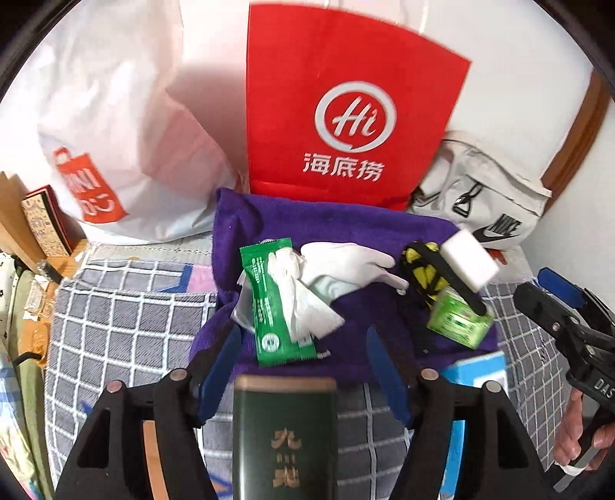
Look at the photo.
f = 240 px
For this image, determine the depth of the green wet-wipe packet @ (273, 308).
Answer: Roughly 224 millimetres.
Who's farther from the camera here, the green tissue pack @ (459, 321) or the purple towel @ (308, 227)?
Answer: The purple towel.
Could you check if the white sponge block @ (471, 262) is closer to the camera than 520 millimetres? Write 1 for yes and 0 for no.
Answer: 1
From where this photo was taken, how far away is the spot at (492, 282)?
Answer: Roughly 320 millimetres.
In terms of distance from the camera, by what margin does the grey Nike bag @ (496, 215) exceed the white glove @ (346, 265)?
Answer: Roughly 63 millimetres.
